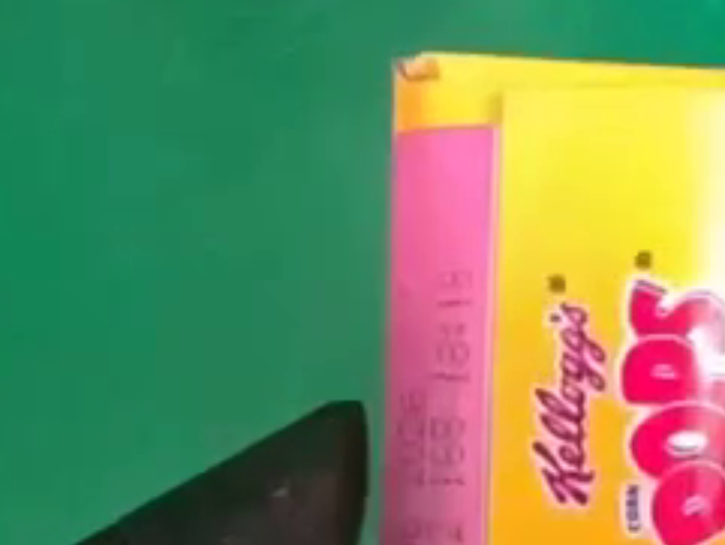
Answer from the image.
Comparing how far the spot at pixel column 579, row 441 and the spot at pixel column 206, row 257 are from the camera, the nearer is the spot at pixel column 579, row 441.
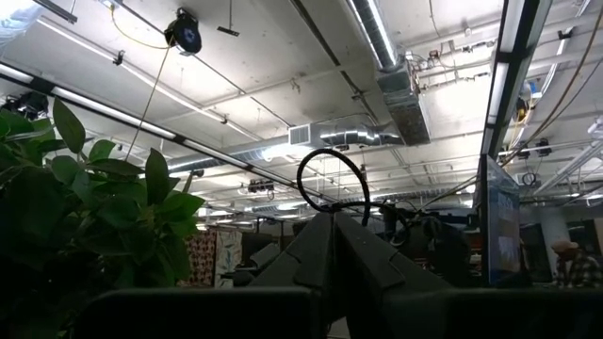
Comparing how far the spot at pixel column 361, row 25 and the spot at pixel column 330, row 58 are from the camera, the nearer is the spot at pixel column 361, row 25.
